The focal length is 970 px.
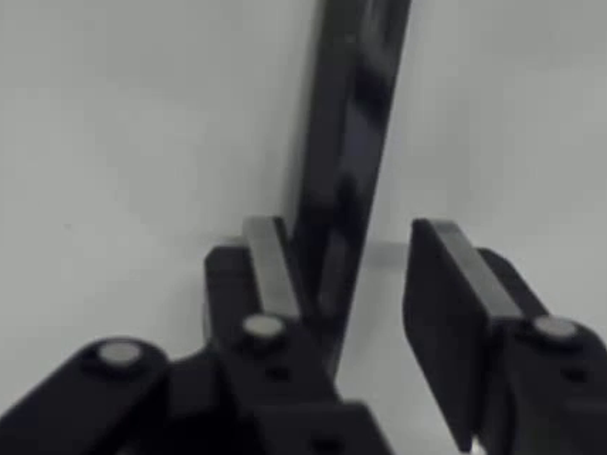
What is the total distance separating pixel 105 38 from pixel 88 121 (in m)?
0.014

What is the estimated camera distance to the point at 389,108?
6.65 inches

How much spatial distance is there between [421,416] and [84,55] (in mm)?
94

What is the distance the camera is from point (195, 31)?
162 millimetres

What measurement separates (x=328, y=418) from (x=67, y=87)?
8.3 centimetres

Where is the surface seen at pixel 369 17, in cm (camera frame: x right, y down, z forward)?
(1.0, -3.5, 16.2)

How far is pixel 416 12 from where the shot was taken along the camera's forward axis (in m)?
0.170

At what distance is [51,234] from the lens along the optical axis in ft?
0.546

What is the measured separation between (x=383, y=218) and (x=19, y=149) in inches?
2.61

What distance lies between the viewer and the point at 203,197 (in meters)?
0.171

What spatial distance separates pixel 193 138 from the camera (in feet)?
0.548

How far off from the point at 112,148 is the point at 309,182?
0.114 feet

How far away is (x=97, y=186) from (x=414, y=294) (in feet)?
0.187

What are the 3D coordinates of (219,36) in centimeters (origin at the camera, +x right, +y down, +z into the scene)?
(-1.4, -3.3, 16.3)

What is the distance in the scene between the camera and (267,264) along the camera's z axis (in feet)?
0.495

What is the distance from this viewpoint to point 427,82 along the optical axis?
17.4 cm

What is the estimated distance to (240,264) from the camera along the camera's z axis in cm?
15.5

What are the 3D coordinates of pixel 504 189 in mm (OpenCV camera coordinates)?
(35, -7, 183)
